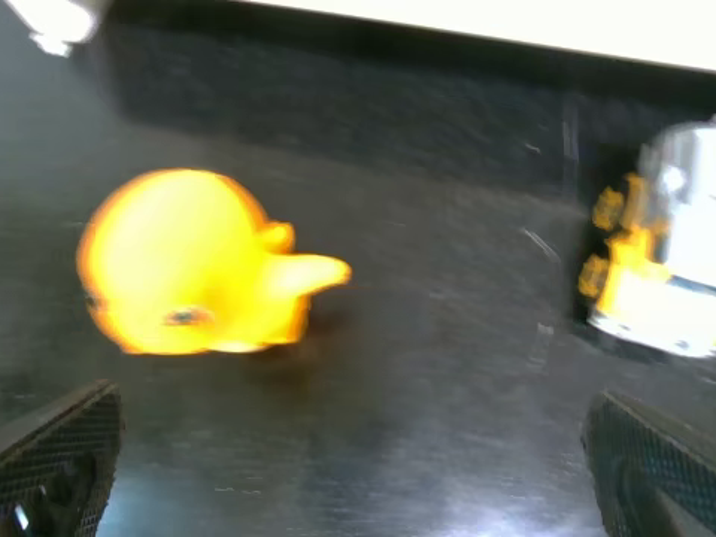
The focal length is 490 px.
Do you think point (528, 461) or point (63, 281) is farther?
point (63, 281)

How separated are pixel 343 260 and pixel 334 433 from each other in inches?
4.07

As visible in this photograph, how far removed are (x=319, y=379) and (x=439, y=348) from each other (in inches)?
2.79

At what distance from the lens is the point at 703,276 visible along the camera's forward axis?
0.748 feet

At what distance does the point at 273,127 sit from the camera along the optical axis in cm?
34.3

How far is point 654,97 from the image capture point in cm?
34.3

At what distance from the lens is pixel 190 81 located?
362 mm

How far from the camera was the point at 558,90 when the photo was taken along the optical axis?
348 mm

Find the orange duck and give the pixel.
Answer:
(193, 284)

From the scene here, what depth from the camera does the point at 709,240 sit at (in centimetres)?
23.0

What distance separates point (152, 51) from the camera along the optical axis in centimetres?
37.5

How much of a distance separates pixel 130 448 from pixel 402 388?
0.514 feet

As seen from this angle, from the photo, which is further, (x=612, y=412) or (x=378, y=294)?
(x=378, y=294)

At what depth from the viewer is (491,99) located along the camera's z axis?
1.135ft

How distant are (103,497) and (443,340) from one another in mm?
216

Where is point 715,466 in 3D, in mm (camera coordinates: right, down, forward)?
(49, 27, 70)

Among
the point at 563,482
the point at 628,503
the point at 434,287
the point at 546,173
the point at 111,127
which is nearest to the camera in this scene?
the point at 628,503

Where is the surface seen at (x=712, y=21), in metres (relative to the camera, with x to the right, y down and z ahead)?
(0.167, -0.117, 0.240)
